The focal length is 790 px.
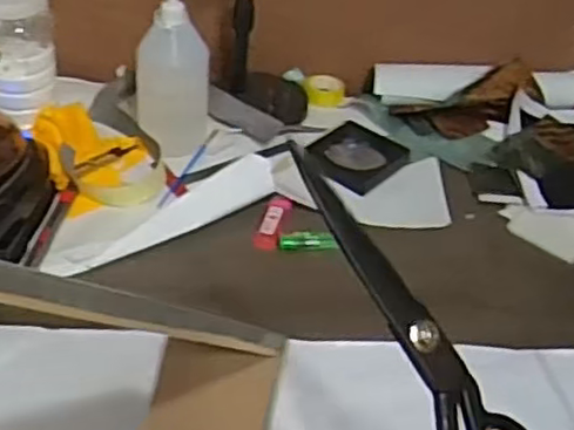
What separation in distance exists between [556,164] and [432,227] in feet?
0.67

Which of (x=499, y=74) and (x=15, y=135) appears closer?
(x=15, y=135)

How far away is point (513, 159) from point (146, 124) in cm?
41.3

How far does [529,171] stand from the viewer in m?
0.89

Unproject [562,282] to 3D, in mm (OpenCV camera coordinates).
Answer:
(273, 66, 805)

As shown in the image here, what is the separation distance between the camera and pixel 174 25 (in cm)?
80.7

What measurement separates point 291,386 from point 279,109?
41.1cm

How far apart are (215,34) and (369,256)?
62.5 cm

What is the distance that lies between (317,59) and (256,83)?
88 millimetres

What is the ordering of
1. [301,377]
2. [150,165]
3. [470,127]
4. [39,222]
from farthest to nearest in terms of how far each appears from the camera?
[470,127], [150,165], [39,222], [301,377]

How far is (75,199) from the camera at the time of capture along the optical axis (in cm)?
81.2

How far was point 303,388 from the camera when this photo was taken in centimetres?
66.1

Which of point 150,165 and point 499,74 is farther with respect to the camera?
point 499,74

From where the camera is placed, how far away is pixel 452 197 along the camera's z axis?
878mm

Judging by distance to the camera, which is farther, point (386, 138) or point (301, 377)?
point (386, 138)

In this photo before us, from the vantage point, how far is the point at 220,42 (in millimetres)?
963

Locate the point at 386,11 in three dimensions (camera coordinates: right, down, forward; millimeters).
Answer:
(127, -260, 999)

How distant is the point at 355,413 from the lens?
64.6 cm

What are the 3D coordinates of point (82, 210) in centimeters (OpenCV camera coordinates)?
(-20.8, -0.5, 80.4)

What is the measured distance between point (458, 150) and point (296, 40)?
25.6cm

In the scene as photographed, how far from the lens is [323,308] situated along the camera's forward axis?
2.315 ft

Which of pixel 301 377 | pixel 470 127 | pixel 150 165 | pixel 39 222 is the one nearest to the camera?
pixel 301 377

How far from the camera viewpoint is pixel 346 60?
102.5 cm
